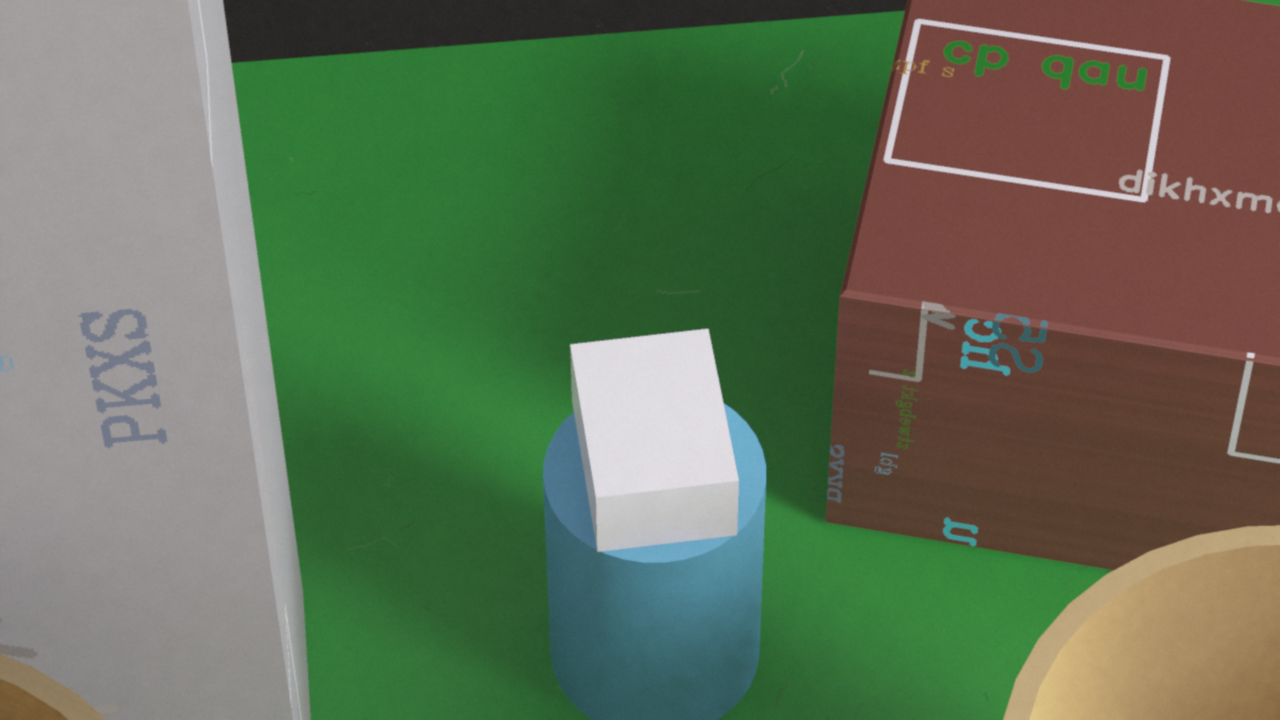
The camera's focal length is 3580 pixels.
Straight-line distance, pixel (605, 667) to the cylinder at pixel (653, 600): 0.8 inches.
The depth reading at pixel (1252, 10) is 21.1 inches.
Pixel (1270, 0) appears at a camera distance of 24.2 inches.
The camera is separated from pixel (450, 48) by 24.0 inches.
